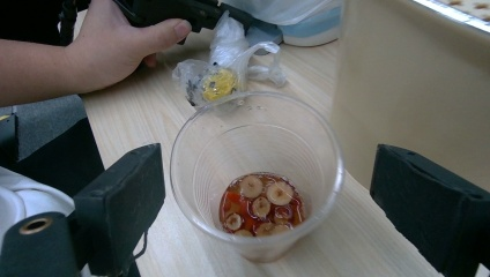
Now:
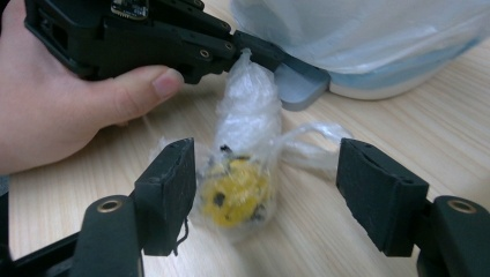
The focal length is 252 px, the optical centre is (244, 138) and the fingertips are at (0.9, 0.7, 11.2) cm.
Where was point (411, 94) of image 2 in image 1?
[335, 41]
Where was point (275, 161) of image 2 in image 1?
[243, 70]
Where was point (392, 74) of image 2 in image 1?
[314, 24]
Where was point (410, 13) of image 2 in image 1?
out of view
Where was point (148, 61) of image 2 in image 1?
[172, 15]
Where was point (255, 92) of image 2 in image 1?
[231, 32]
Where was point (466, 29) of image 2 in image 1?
out of view
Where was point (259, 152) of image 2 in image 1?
[234, 65]
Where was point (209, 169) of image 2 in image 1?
[206, 72]
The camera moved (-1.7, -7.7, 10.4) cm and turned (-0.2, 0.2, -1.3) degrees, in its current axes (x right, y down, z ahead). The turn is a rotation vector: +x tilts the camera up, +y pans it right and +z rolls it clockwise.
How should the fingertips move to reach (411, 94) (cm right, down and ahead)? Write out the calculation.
Match in image 1: (335, 41)
Lens distortion: small
Without the rotation = (335, 41) rotated by (0.2, -0.2, 1.3) degrees = (336, 42)
Shift in x = 336 - 411 = -75 px
Pixels from centre = 336 - 244 = 92 px
Depth = (focal length · move right - pixels from centre · move ahead) / shift = (252 · (-1.7) - 92 · 10.4) / (-75) = (-428.4 - 956.8) / (-75) = -1385.2 / (-75) = 18.5 cm
Right of the camera = (x - centre x) · depth / focal length = (411 - 244) · 18.5 / 252 = 12.3 cm
Down from the camera = (y - centre y) · depth / focal length = (94 - 138) · 18.5 / 252 = -3.2 cm
Offset = (right, down, depth) - fingertips = (12.3, -3.2, 18.5) - (0.9, 0.7, 11.2) = (11.4, -3.9, 7.3) cm
If I closed now, would that point be between the fingertips? no
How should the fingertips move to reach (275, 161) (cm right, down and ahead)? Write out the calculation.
Match in image 1: (243, 70)
Lens distortion: small
Without the rotation = (243, 70) rotated by (0.2, -0.2, 1.3) degrees = (244, 69)
Shift in y = 69 - 161 = -92 px
Pixels from centre = 69 - 138 = -69 px
Depth = (focal length · move down - pixels from centre · move ahead) / shift = (252 · (-7.7) - (-69) · 10.4) / (-92) = (-1940.4 - (-717.6)) / (-92) = -1222.8 / (-92) = 13.3 cm
Right of the camera = (x - centre x) · depth / focal length = (275 - 244) · 13.3 / 252 = 1.6 cm
Down from the camera = (y - centre y) · depth / focal length = (161 - 138) · 13.3 / 252 = 1.2 cm
Offset = (right, down, depth) - fingertips = (1.6, 1.2, 13.3) - (0.9, 0.7, 11.2) = (0.7, 0.5, 2.1) cm
If I closed now, would that point be between the fingertips? no
